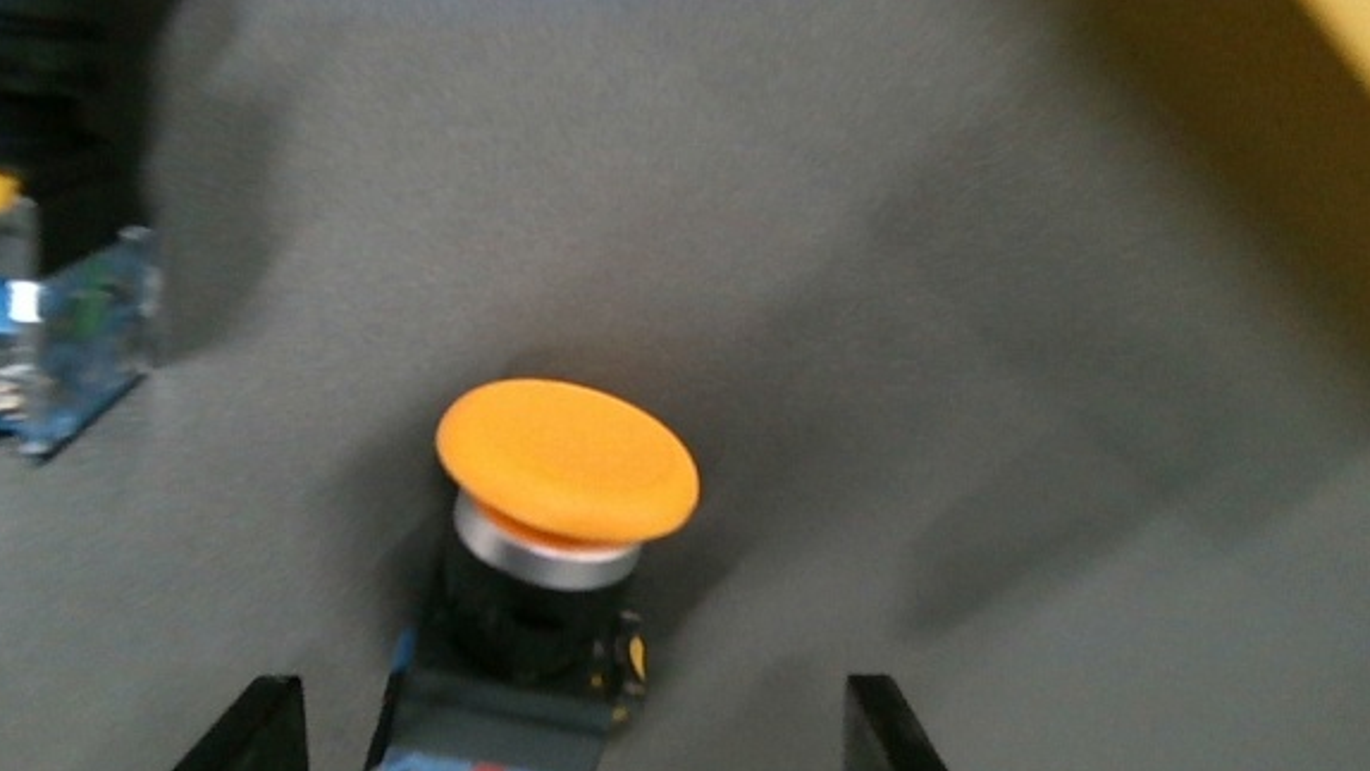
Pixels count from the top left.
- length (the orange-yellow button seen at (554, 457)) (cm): 4.1
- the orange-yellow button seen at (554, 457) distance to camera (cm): 13.7
